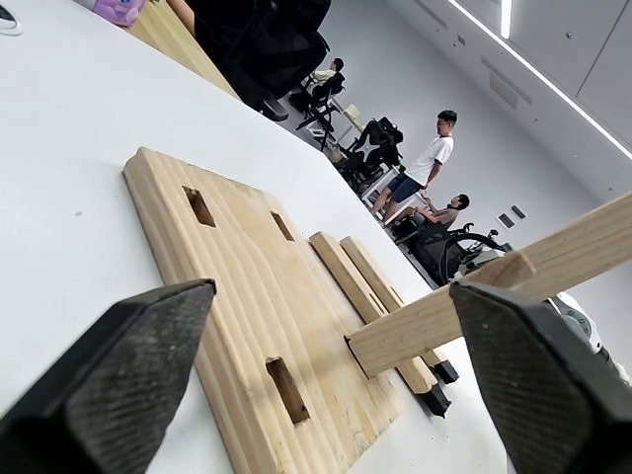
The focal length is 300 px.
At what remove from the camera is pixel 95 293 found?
143mm

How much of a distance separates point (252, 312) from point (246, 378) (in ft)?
0.135

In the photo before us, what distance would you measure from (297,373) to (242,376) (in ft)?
0.124

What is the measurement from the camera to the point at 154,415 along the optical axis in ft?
0.216

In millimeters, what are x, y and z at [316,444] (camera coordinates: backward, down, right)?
(-148, 91, -4)

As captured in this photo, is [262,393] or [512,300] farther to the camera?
[262,393]

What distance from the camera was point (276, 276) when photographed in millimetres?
217

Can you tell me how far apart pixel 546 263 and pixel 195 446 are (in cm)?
22.9

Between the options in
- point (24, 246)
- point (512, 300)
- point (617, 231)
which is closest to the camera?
point (512, 300)

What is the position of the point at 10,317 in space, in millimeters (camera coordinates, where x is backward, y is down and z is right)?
(-116, 22, -124)

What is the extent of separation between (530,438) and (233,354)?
0.407 feet

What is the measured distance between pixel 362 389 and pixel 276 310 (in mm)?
89

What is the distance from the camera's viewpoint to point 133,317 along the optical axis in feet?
0.198

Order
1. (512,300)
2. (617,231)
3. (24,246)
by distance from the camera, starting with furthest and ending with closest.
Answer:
(617,231)
(24,246)
(512,300)

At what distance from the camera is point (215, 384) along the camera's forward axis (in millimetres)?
145

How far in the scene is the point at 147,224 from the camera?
18.3 centimetres

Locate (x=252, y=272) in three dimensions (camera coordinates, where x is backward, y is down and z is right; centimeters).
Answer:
(-19.8, 0.8, -4.9)

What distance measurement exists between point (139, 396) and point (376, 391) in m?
0.202

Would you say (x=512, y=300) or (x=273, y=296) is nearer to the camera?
(x=512, y=300)

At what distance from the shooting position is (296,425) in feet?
0.485

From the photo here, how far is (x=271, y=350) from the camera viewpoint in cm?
16.7

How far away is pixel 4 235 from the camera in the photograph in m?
0.131

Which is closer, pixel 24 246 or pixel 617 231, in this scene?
pixel 24 246
